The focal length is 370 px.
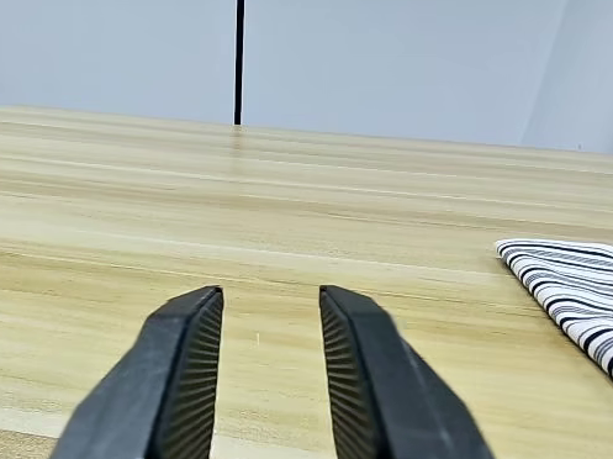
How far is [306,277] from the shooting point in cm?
24.1

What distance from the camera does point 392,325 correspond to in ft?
0.24

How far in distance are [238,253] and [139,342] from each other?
199 mm

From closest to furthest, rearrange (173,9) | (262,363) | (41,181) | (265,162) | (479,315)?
(262,363) → (479,315) → (41,181) → (265,162) → (173,9)

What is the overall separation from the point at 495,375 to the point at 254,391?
109mm

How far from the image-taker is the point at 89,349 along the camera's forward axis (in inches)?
6.26

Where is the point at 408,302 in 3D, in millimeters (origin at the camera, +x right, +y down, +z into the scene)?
(61, 44, 224)

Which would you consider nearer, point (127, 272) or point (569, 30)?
point (127, 272)

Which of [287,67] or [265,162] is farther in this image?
[287,67]

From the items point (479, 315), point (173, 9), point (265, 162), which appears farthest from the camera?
point (173, 9)

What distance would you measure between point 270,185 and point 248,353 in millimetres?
284

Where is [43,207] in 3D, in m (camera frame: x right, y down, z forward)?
(-0.220, -0.018, 0.303)

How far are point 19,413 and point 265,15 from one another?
3.452ft

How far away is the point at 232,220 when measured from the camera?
1.048ft

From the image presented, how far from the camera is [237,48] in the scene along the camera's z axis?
1.01 meters

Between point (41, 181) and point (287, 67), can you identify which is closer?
point (41, 181)

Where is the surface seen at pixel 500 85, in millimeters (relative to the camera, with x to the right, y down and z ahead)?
(493, -363, 1052)

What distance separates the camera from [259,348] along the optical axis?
17.0 cm

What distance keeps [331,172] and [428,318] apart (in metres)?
0.34

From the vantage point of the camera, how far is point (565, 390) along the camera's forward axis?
0.541 ft

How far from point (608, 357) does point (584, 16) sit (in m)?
1.12

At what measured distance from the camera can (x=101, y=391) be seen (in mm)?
56

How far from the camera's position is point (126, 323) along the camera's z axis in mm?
178
